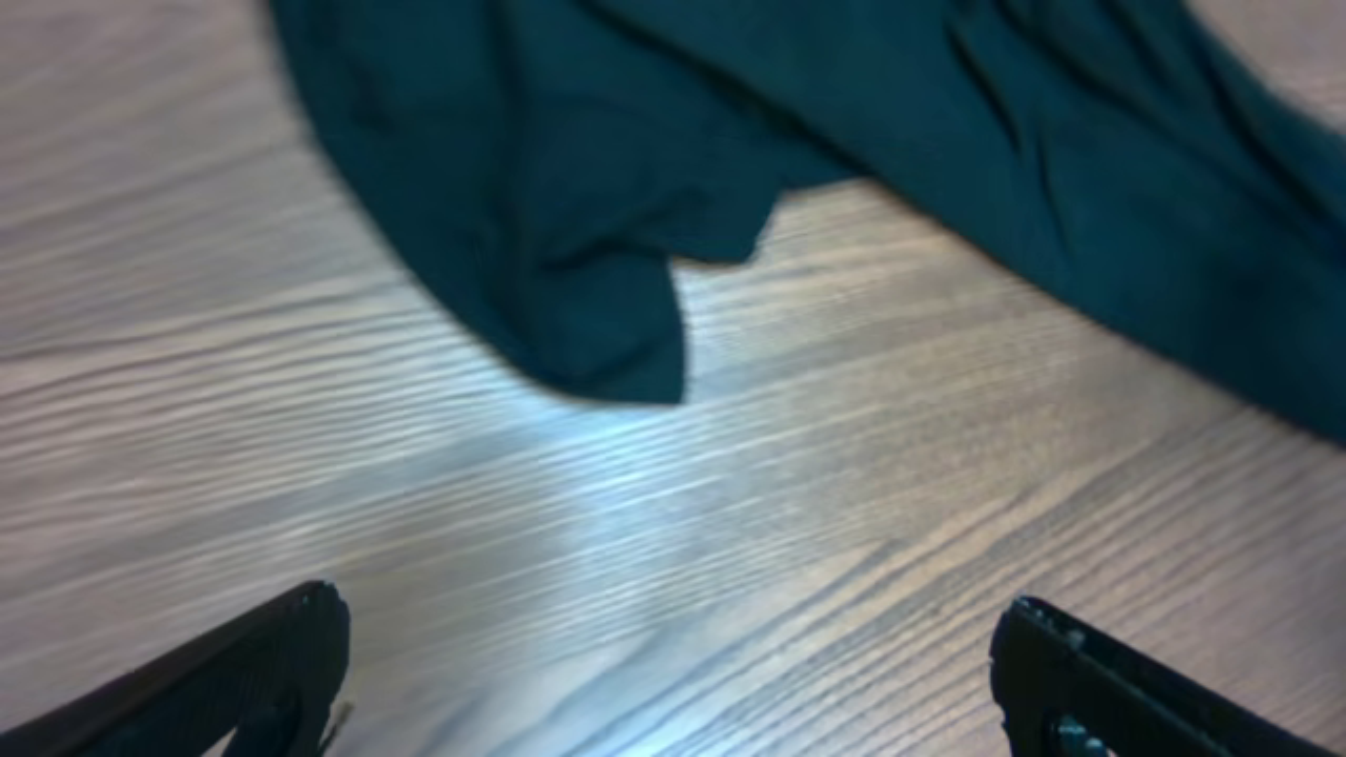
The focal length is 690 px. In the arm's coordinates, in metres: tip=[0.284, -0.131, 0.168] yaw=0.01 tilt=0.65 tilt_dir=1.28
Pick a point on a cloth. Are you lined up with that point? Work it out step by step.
Cloth: at (568, 139)
Going straight down, the gripper lands at: (571, 537)
Error right in the image ≈ -0.009 m
Error up in the image ≈ 0.149 m
Image right, in the arm's axes = (cos(yaw), sin(yaw)) = (cos(0.01), sin(0.01)) = (1.000, 0.010)
Image up, in the arm's axes = (-sin(yaw), cos(yaw)) = (-0.010, 1.000)
Move = error right × image right + error up × image up = -0.009 × (1.000, 0.010) + 0.149 × (-0.010, 1.000) = (-0.010, 0.149) m
New position = tip + move = (0.284, -0.131) + (-0.010, 0.149) = (0.274, 0.018) m
Length of the move = √((-0.010)² + 0.149²) = 0.149 m
Lined up (within 0.02 m)? 0.149 ≥ 0.02, so no
